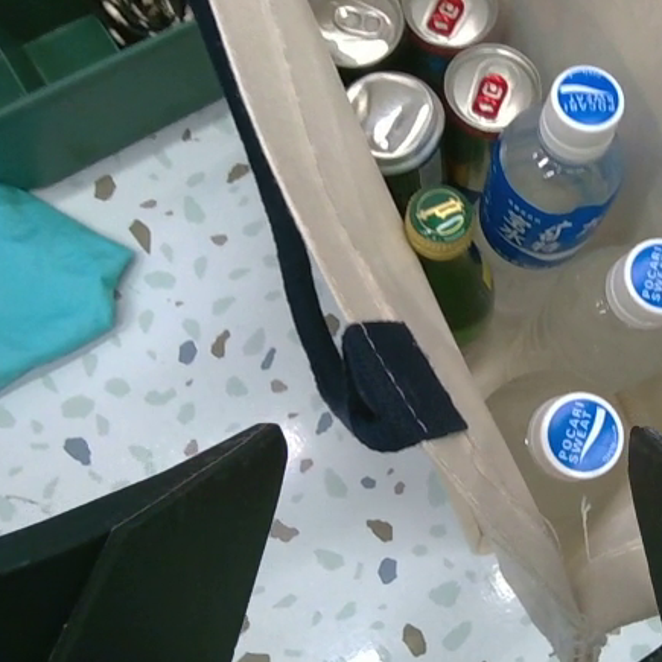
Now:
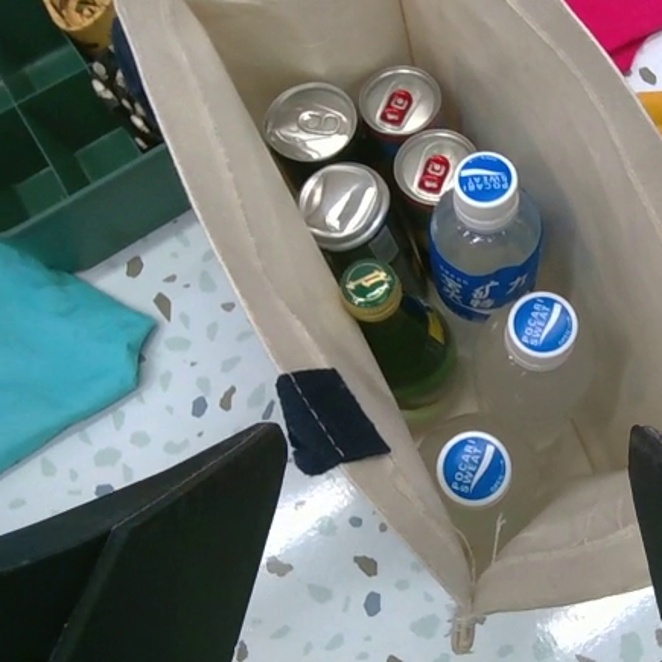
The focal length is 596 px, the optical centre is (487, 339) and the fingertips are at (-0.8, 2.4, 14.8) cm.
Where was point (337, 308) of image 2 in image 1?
[400, 243]
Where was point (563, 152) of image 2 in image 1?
out of view
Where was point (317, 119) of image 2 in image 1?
[356, 17]
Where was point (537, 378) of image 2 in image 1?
[632, 335]
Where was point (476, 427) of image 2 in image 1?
[582, 388]
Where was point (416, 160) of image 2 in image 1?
[469, 78]
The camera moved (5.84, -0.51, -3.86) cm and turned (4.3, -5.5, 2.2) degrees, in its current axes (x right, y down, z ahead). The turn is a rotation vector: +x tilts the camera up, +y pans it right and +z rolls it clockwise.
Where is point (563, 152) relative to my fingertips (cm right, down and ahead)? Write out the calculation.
Match in image 1: out of view, so can't triangulate
Depth by eye ≈ 29.2 cm
Right of the camera = (x − centre x) × depth / focal length = (563 − 487) × 29.2 / 596 = 3.7 cm
Down from the camera = (y − centre y) × depth / focal length = (152 − 339) × 29.2 / 596 = -9.2 cm
From the fingertips = (right, down, depth) − fingertips = (3.7, -9.2, 29.2) − (-0.8, 2.4, 14.8) = (4.5, -11.6, 14.4) cm
Between the fingers? no
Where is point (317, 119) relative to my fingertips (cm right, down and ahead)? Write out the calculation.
Match in image 1: (356, 17)
Lens distortion: small
Without the rotation = (356, 17) rotated by (-4.3, 5.5, -2.2) degrees = (408, 81)
Parallax in x = 408 − 317 = 91 px
Pixels from centre = 408 − 487 = -79 px
Depth = (focal length × move right − pixels from centre × move ahead) / parallax = (596 × 5.84 − (-79) × (-3.86)) / 91 = (3480.64 − 304.94) / 91 = 3175.7 / 91 = 34.9 cm
Right of the camera ≈ -10.1 cm
Down from the camera ≈ -13.0 cm
From the fingertips = (right, down, depth) − fingertips = (-10.1, -13.0, 34.9) − (-0.8, 2.4, 14.8) = (-9.3, -15.4, 20.1) cm
Between the fingers? no
